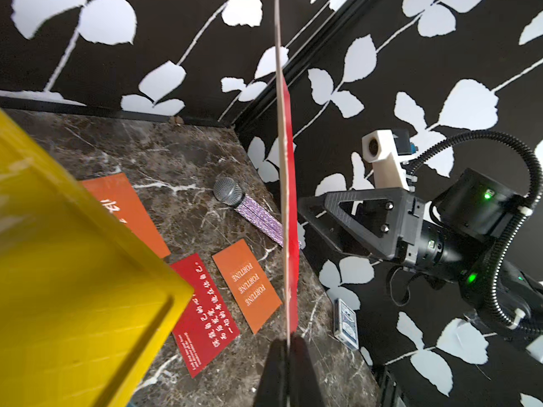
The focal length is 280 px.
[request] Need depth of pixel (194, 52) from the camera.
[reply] 520 millimeters.
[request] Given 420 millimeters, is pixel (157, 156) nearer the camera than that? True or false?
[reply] false
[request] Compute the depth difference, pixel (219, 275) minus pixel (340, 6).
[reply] My estimate is -134 millimeters.
